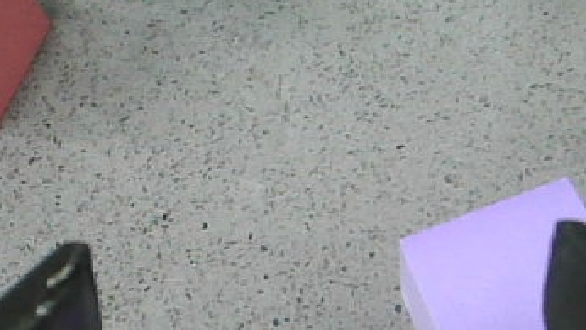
(1) If this photo were placed immediately to the left of another photo, would the purple cube @ (475, 271) be closer to the join than to this photo's outer edge?
Solution: Yes.
(2) From the wrist camera's view, which side of the purple cube @ (475, 271) faces toward the gripper: left or right?
Solution: Left.
